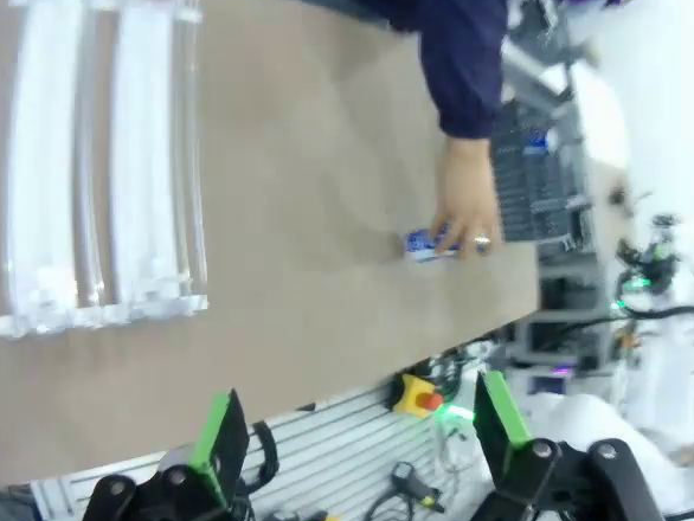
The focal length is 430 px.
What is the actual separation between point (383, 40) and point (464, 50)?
265 mm

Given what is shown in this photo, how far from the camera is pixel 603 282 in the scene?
2.187m

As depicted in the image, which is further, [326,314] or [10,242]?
[326,314]

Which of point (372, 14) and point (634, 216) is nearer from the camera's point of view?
point (372, 14)

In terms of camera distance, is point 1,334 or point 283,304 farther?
point 283,304

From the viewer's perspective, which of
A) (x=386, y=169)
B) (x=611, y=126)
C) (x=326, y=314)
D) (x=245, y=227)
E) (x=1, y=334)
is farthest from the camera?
(x=611, y=126)

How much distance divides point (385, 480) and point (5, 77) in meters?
0.963

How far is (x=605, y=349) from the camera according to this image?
224.4 centimetres

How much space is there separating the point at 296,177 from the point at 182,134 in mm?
166

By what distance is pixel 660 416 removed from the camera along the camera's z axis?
1867 mm

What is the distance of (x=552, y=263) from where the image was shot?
2.632 metres

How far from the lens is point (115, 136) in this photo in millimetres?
402

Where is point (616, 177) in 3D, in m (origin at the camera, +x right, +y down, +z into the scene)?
(1.804, -0.573, 2.448)

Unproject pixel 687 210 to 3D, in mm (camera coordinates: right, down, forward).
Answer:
(3156, -495, 3073)

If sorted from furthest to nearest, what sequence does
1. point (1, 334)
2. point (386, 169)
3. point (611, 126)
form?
point (611, 126)
point (386, 169)
point (1, 334)

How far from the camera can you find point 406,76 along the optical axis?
736 millimetres

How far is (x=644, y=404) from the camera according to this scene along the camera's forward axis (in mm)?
1957

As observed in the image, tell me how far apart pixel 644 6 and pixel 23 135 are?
474.3 centimetres

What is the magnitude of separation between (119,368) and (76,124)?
0.859 feet

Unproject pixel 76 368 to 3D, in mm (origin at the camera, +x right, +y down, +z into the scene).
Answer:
(-274, 108, 365)

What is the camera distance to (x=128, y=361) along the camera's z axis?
40.5 centimetres

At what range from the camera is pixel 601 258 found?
2.115 meters

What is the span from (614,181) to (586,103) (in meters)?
0.564
